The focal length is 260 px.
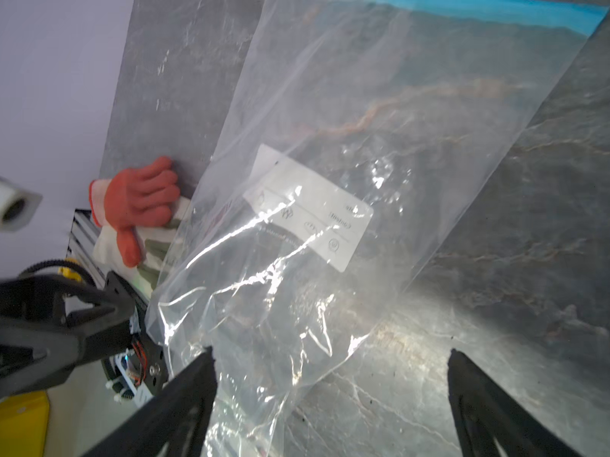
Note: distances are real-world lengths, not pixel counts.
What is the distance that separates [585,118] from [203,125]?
1.096 ft

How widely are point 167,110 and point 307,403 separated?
37.3 centimetres

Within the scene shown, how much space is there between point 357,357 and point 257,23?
30.7 centimetres

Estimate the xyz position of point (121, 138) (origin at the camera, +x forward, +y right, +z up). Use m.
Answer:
(0.458, -0.303, 0.142)

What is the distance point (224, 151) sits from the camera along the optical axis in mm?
288

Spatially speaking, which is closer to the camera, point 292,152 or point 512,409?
point 512,409

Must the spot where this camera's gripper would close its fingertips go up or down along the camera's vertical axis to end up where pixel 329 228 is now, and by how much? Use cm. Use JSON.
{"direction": "up", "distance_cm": 4.8}

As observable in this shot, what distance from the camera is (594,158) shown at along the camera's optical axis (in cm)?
11.3

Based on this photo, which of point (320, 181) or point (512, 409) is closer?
point (512, 409)

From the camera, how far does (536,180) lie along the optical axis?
12.6 centimetres

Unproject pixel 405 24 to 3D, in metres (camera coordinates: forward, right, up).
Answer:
(0.171, 0.071, 0.135)

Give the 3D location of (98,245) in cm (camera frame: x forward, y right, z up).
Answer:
(46.6, -33.8, -2.5)

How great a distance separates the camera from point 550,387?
0.399 feet

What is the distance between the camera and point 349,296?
19.3 cm

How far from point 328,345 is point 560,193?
173 millimetres

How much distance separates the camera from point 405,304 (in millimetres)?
167

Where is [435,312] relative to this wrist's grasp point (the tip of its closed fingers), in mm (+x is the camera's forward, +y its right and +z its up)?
(60, 73, -2)

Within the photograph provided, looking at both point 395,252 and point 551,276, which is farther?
point 395,252

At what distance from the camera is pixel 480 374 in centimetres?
7.6

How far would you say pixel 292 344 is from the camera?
0.222 meters

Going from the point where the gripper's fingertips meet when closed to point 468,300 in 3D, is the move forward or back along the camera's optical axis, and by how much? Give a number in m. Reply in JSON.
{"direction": "forward", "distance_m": 0.049}

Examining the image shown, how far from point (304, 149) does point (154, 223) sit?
0.714 feet

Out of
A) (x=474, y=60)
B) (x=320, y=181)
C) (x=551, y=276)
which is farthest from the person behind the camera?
(x=320, y=181)

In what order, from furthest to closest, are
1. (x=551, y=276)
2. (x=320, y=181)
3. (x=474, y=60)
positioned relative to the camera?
1. (x=320, y=181)
2. (x=474, y=60)
3. (x=551, y=276)

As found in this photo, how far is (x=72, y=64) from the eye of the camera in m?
0.477

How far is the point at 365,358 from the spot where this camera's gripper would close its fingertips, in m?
0.103

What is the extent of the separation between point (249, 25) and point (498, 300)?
1.055 ft
